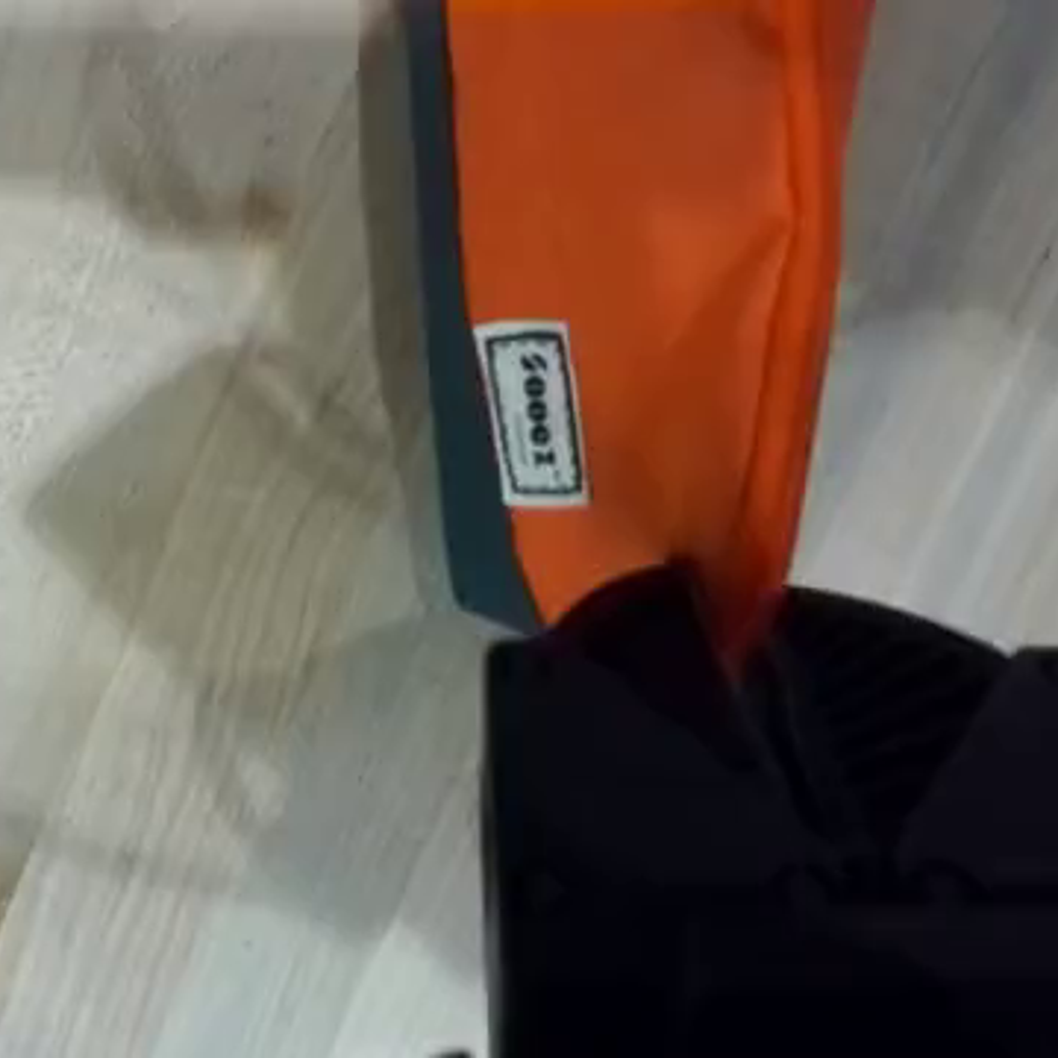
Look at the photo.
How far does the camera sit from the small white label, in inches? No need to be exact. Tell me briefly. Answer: About 8 inches.
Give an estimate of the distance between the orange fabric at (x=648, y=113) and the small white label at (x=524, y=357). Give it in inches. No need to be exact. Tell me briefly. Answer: Somewhere around 2 inches.
